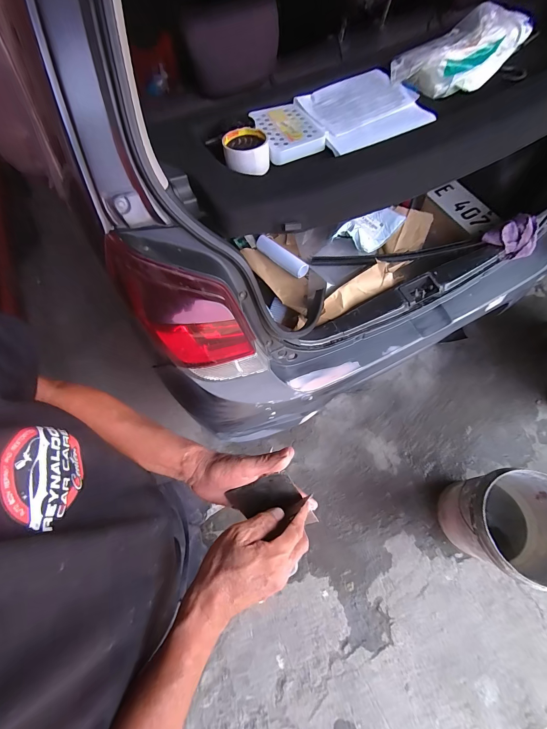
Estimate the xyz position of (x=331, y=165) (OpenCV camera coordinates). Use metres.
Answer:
(0.101, -0.347, 0.517)

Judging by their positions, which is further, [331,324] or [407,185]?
[331,324]

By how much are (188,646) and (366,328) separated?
2.517 ft

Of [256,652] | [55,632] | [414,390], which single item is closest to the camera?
[55,632]

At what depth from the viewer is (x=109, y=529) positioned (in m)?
0.260

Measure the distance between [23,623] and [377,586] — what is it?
130.0 centimetres

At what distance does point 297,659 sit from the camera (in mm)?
1049

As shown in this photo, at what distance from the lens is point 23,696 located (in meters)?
0.173

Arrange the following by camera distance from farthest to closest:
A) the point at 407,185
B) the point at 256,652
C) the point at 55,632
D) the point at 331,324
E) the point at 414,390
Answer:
the point at 414,390 → the point at 256,652 → the point at 331,324 → the point at 407,185 → the point at 55,632

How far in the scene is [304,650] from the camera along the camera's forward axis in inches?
41.71

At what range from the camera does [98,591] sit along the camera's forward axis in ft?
0.778

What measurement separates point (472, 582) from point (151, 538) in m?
1.376

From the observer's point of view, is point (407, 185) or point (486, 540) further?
point (486, 540)

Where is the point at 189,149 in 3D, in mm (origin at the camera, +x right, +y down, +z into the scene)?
(-170, -436, 599)

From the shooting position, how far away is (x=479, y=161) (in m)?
0.567

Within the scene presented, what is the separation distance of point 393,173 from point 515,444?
138.3cm

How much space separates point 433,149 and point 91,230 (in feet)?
6.313

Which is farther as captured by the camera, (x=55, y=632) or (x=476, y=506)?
(x=476, y=506)

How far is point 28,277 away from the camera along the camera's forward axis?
1800mm

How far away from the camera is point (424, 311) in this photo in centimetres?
91.4

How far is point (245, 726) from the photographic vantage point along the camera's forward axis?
984 millimetres

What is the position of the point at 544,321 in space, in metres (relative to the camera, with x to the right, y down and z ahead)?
(1.454, -0.232, 1.599)

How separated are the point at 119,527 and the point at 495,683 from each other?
1.519 meters
